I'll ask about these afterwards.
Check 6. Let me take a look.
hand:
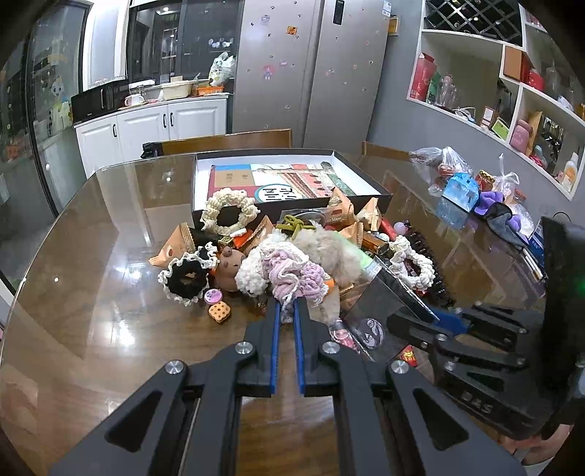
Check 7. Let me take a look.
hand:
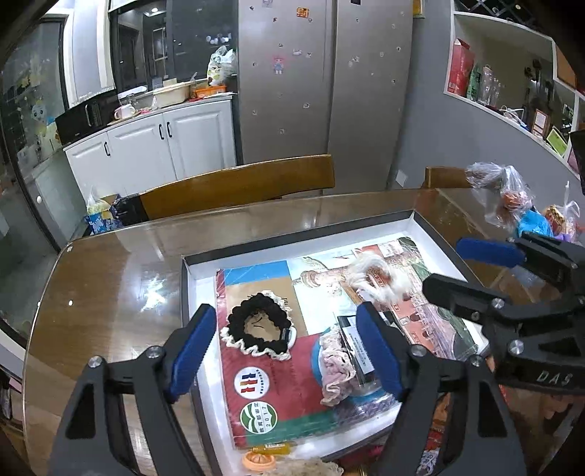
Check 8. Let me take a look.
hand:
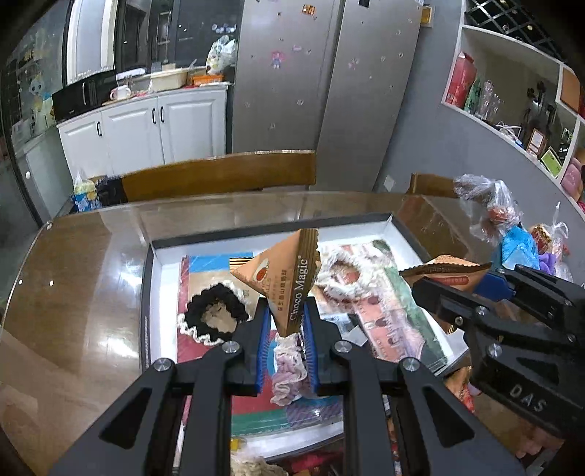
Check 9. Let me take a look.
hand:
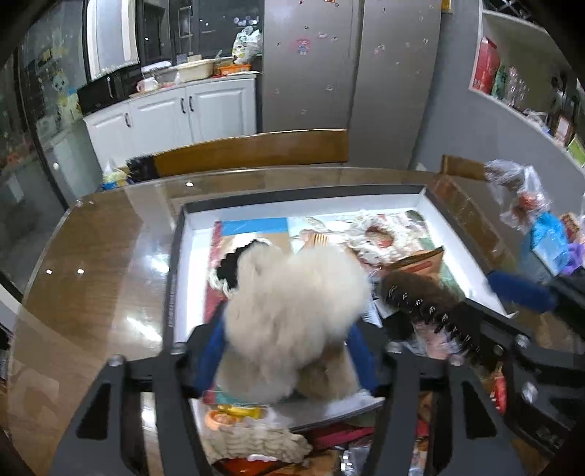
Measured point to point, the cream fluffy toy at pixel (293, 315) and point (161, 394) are 64mm apart.
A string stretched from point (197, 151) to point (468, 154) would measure 1164mm.
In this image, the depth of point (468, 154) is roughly 768mm.
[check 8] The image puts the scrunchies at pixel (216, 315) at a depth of 194mm.
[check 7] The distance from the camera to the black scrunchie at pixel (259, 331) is 197mm.
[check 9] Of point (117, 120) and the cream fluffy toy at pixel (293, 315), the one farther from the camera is point (117, 120).
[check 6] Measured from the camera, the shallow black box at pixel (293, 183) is 401mm away.
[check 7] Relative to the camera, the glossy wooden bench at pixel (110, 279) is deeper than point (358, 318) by 130mm.
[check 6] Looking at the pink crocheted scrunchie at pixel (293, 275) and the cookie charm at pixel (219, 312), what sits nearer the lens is the pink crocheted scrunchie.
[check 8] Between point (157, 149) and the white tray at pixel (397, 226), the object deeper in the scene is point (157, 149).
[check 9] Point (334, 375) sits 102mm from the camera.
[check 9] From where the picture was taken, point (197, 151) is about 390mm away.
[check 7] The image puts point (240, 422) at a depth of 135mm.
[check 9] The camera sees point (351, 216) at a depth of 255mm.
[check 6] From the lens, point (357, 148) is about 1418mm away.
